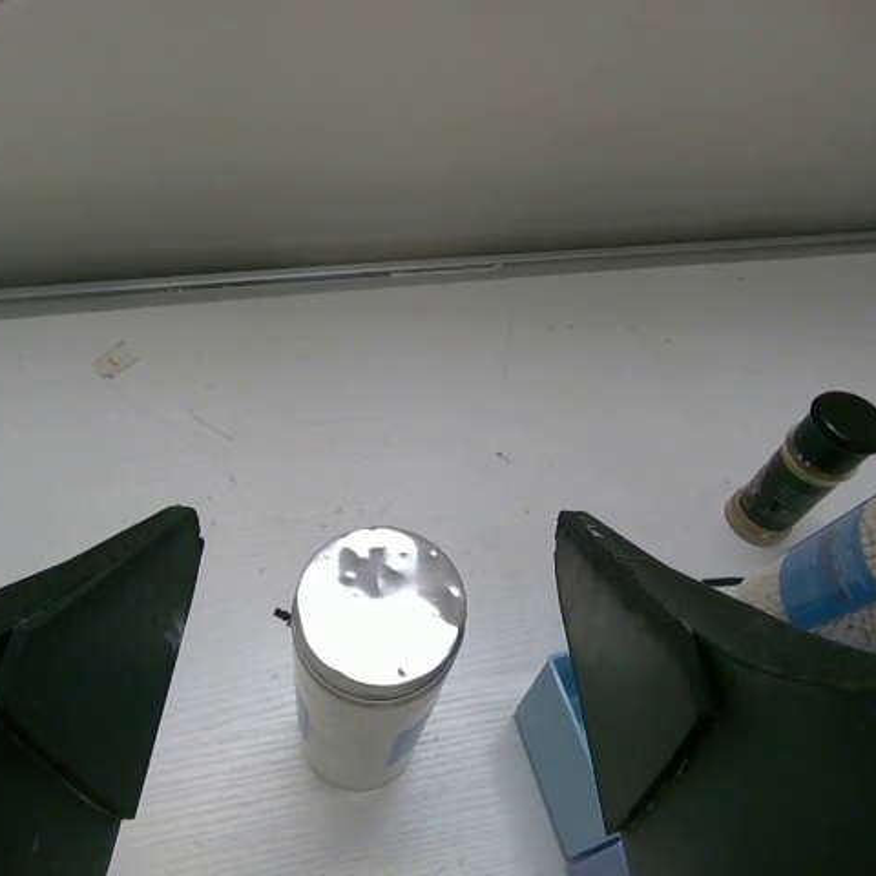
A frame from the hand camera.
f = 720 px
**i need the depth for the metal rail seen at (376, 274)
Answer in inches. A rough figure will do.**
23

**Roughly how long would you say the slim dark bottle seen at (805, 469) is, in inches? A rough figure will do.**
4

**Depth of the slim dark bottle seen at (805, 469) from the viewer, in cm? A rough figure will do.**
39

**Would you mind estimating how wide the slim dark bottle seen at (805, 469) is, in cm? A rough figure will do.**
4

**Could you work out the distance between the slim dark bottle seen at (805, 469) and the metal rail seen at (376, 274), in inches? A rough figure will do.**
13

